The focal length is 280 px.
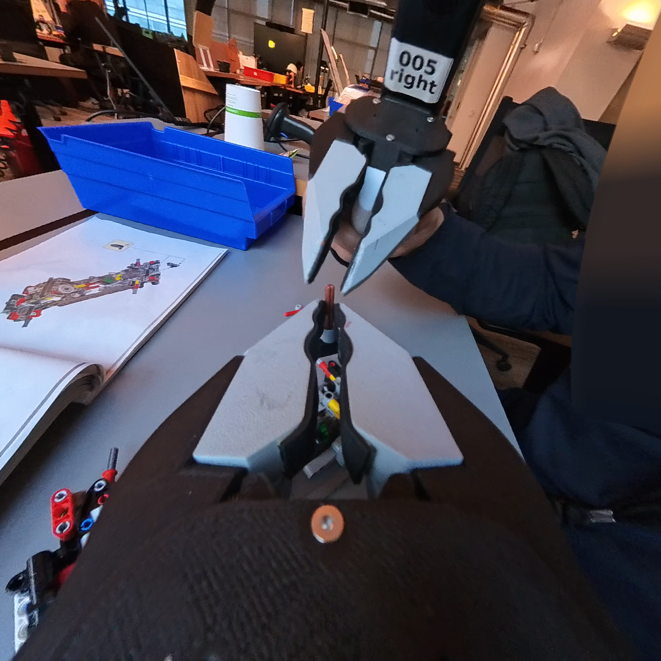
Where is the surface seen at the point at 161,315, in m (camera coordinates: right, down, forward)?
(-0.172, -0.015, 0.283)

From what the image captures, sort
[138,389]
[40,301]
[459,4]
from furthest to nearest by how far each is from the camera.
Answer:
[40,301] → [138,389] → [459,4]

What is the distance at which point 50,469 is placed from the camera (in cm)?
17.2

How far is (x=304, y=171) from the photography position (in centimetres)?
59.5

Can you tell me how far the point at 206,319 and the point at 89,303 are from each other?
0.110 meters

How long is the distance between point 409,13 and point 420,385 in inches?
7.92

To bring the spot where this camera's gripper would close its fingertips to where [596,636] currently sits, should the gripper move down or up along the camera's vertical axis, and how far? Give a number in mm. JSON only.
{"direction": "down", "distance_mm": 60}

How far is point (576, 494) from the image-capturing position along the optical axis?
0.227 m

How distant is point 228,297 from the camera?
1.099 ft

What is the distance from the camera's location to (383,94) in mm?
200

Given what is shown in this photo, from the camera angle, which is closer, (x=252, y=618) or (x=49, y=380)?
(x=252, y=618)

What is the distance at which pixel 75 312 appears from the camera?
265 millimetres

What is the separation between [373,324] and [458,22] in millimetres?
255

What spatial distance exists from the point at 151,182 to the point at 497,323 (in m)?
0.499

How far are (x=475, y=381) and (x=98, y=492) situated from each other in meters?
0.326

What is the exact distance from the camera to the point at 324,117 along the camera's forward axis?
2.365 meters

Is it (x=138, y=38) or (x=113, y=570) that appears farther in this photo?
(x=138, y=38)

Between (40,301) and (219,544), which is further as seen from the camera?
(40,301)

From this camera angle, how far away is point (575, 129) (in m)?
0.904

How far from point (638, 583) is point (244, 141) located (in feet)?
2.520

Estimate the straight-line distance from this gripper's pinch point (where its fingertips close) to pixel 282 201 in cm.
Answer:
39.6

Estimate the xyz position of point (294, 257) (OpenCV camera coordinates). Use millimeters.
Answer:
(-57, -116, 441)

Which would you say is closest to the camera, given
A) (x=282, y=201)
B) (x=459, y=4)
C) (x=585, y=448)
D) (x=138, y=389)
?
(x=459, y=4)

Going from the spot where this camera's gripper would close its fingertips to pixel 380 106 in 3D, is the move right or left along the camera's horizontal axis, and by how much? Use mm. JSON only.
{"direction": "right", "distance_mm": 35}

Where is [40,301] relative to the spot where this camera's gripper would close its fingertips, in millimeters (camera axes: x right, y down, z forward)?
(-278, -13, 114)

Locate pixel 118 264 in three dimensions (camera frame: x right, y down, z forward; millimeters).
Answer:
(-257, -81, 337)

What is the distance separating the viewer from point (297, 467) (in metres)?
0.075
